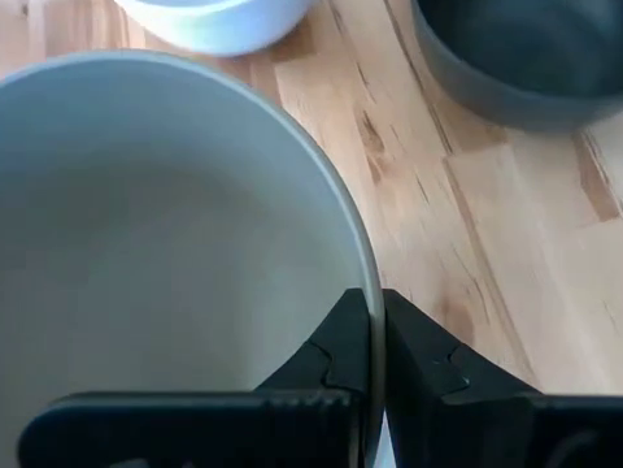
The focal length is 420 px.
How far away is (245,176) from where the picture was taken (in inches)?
5.04

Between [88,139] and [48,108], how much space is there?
0.01 meters

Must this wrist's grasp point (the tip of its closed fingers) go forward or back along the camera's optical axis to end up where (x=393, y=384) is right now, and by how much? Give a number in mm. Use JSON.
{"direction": "back", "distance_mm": 26}

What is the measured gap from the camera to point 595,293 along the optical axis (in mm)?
225

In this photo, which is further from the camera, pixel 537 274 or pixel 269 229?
pixel 537 274

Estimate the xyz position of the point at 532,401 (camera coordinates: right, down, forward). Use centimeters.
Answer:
(2.0, 1.5, 3.6)

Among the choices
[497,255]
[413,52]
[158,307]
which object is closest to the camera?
[158,307]

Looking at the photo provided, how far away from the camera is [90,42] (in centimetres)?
33.2

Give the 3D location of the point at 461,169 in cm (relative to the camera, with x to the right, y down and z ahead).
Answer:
(9.4, -4.0, 25.8)

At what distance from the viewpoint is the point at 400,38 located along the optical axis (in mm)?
295

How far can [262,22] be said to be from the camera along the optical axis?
0.25 m

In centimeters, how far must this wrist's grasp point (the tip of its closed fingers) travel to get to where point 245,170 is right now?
5.6

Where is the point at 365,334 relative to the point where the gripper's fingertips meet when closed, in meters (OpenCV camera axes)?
(-0.008, -0.001, -0.030)

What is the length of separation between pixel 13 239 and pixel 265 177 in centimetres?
8.2

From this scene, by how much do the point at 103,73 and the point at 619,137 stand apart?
0.934 ft

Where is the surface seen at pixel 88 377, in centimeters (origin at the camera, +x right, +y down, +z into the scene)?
(-7.1, 4.6, 13.8)

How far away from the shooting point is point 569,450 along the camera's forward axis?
35 millimetres

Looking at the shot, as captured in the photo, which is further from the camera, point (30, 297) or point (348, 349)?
point (30, 297)

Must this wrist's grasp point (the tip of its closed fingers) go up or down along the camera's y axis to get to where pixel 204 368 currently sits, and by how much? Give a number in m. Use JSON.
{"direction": "down", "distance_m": 0.024}

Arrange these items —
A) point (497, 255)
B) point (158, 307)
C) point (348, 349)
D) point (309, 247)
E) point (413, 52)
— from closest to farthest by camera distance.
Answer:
point (348, 349), point (309, 247), point (158, 307), point (497, 255), point (413, 52)

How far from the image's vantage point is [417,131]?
270 mm

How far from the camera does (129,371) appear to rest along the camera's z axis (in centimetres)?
14.0

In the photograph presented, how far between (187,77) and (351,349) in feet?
0.26

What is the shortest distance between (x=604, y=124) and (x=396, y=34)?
0.15 metres

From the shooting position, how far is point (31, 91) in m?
0.12

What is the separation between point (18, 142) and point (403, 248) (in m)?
0.19

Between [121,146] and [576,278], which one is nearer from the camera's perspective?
[121,146]
